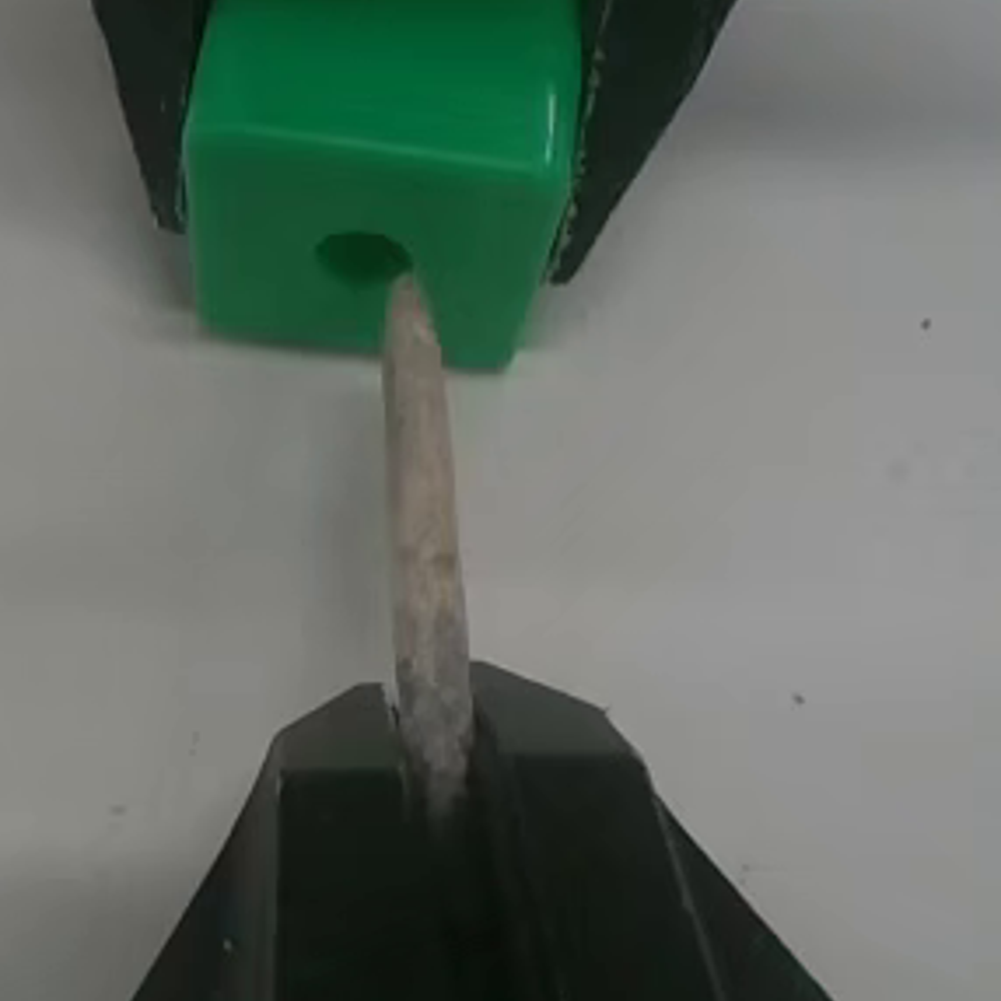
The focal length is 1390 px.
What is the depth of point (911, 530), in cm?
11.3
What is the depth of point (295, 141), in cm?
9.7
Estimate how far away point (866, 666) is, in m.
0.11
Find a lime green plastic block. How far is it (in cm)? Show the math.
Pixel: (390, 54)
Edge pixels: (196, 82), (571, 132)
Size in pixels = sqrt((571 - 196)**2 + (132 - 82)**2) = 378 px
Actual size ~ 2.7 cm
Distance = focal length * actual size / size in pixels = 1390 * 2.7 / 378 = 9.9 cm
